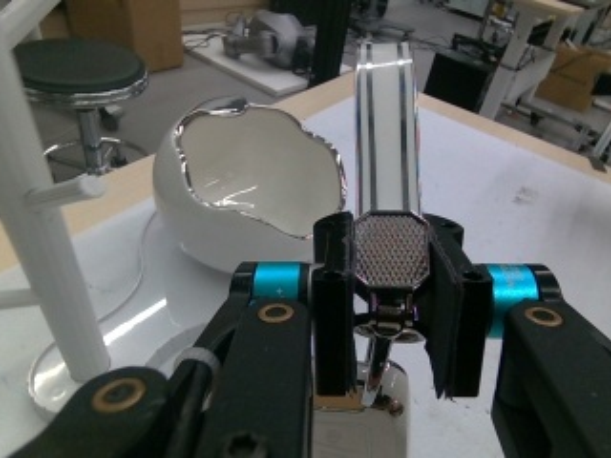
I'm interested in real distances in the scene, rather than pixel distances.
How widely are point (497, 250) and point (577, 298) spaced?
8.2 cm

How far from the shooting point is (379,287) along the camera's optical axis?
88 millimetres

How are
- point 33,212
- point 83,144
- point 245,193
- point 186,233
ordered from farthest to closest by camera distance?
1. point 83,144
2. point 245,193
3. point 186,233
4. point 33,212

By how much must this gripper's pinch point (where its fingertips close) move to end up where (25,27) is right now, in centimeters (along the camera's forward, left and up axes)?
(2.7, 10.8, 7.1)

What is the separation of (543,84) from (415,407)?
3136mm

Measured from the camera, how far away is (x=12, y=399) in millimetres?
239

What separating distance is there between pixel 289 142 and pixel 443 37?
12.286 feet

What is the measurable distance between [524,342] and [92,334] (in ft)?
0.712

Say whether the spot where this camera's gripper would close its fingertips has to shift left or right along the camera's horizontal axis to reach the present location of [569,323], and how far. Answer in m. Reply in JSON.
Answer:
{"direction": "right", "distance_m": 0.022}

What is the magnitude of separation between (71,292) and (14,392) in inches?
3.65

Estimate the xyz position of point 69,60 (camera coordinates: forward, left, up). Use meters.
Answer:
(1.040, 0.559, 0.404)

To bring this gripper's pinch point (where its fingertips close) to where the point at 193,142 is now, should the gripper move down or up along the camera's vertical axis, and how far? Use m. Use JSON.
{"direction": "up", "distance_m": 0.065}

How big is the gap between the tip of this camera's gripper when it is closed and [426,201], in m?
0.354

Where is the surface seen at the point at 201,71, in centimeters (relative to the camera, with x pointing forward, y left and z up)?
(226.4, 54.8, 84.0)

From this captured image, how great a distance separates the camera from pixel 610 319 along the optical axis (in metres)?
0.342

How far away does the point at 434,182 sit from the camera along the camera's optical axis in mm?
479

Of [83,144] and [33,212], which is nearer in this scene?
[33,212]

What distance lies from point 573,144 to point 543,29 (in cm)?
69.1

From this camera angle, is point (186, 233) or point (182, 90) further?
point (182, 90)

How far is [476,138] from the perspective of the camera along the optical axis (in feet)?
1.940

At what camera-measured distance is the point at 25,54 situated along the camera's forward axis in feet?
3.353

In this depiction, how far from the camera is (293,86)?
7.304 feet

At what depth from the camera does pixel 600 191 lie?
0.521 metres

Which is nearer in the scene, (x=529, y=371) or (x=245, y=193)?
(x=529, y=371)

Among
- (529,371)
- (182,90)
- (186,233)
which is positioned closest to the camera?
(529,371)

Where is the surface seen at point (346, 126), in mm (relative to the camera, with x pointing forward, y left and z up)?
(555, -56, 137)

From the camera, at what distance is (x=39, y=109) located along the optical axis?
1728 mm
